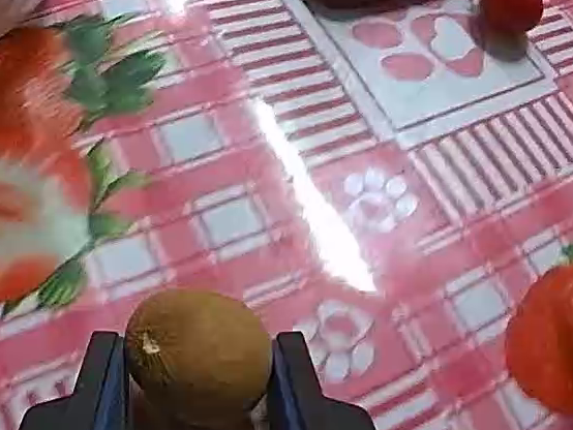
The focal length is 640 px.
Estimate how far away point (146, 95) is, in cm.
16.4
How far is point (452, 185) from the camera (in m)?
0.155
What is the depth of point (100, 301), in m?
0.134
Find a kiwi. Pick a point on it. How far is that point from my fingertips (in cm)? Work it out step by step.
Where the fingertips would meet: pixel (191, 358), depth ≈ 13.1 cm
Kiwi: pixel (201, 360), depth ≈ 10.3 cm
Ahead = object depth − fingertip depth = 10.3 − 13.1 = -2.8 cm
Right of the fingertips ≈ 0.2 cm
Down from the fingertips ≈ -0.7 cm
Straight-line distance = √(ahead² + right² + down²) = √((-2.8)² + 0.2² + (-0.7)²) = 2.9 cm
